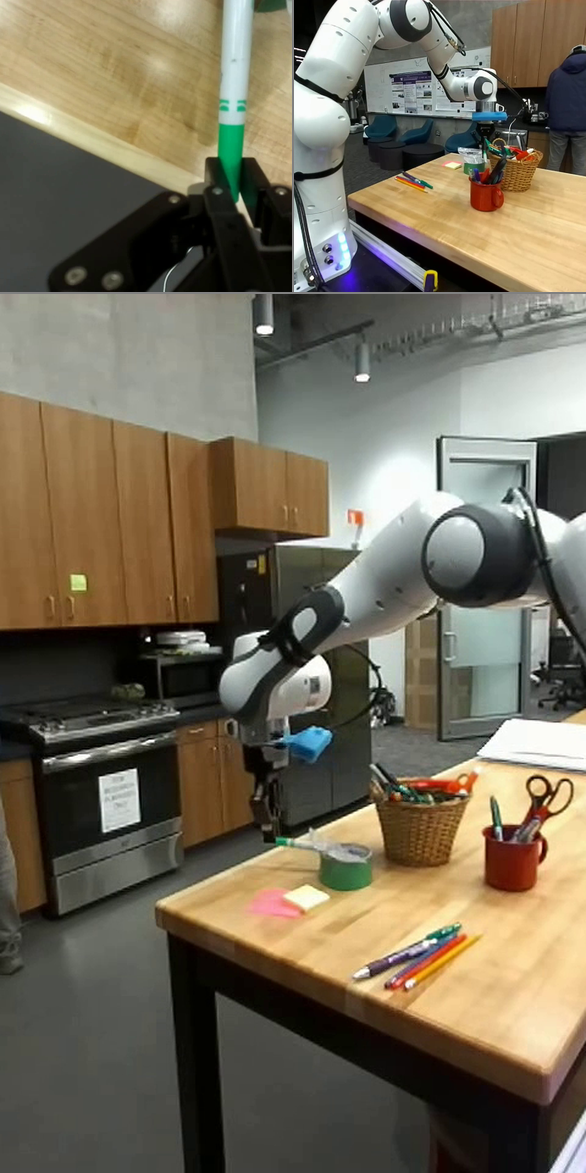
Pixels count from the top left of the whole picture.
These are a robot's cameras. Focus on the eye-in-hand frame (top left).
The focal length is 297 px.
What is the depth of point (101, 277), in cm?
8.1
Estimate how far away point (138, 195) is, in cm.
23.8
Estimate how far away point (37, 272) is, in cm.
26.9
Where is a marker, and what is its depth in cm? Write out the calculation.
Pixel: (236, 69)
Endpoints: (220, 99), (246, 100)
Apparent size = √((246 - 220)² + (100 - 99)²) = 26 px
Physical size ≈ 1.4 cm
Distance from the camera = focal length × physical size / apparent size = 297 × 1.4 / 26 = 16.0 cm
